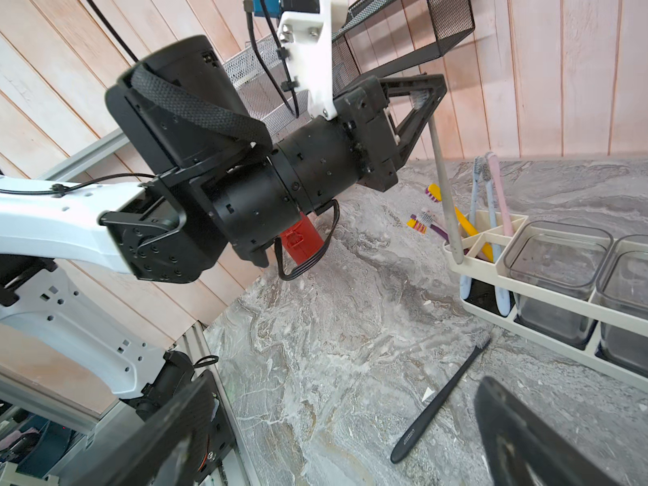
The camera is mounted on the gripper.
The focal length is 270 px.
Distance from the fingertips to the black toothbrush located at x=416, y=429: 0.291 m.
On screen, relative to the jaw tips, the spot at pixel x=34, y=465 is lower.
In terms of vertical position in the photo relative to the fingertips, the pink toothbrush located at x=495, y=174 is further up.
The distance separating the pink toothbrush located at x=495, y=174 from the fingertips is 0.319 m.
